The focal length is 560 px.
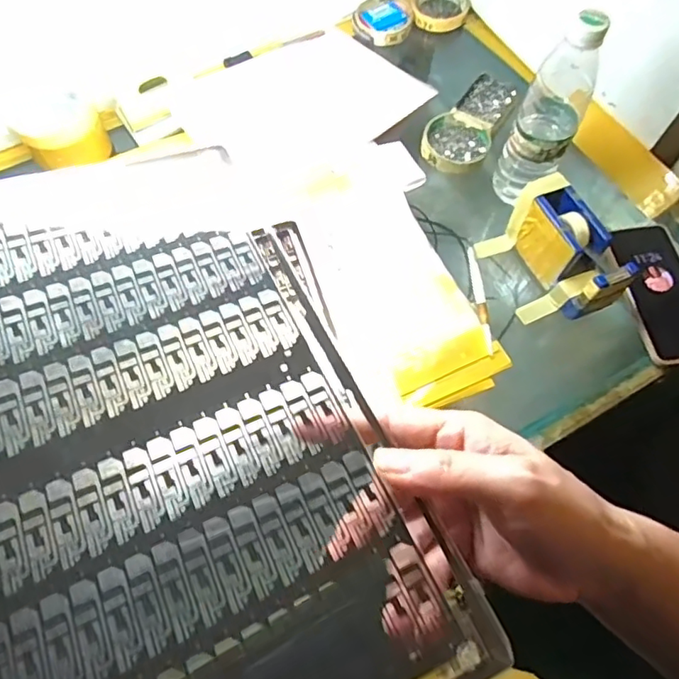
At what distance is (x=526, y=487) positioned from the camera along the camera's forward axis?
23.3 centimetres

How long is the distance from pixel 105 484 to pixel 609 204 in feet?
2.535

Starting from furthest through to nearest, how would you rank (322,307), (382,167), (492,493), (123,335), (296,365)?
1. (382,167)
2. (322,307)
3. (123,335)
4. (296,365)
5. (492,493)

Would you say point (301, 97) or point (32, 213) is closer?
point (32, 213)

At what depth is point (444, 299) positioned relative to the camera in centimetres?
60.9

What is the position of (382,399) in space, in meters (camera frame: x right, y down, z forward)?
(0.041, 0.058, 0.558)

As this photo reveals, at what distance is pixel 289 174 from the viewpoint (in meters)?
0.667

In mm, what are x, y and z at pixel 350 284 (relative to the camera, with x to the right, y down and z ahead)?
(12, -61, 612)

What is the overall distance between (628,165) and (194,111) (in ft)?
1.786

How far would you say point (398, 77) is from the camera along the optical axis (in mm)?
761

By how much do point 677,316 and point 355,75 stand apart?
50.3 centimetres

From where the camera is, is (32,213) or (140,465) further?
(32,213)

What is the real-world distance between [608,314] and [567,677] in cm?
38.9

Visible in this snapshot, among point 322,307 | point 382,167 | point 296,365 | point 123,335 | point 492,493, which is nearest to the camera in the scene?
point 492,493

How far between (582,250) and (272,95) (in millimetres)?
438

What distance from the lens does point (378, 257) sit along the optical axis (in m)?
0.628

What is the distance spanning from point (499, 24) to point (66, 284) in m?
0.844

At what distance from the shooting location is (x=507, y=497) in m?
0.234

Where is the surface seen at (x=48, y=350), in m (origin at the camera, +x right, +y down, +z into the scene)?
(-0.167, 0.006, 0.316)

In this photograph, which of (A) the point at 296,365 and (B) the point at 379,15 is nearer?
(A) the point at 296,365

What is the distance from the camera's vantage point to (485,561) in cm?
27.5

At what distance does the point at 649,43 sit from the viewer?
0.609 metres

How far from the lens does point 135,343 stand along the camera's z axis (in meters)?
0.329
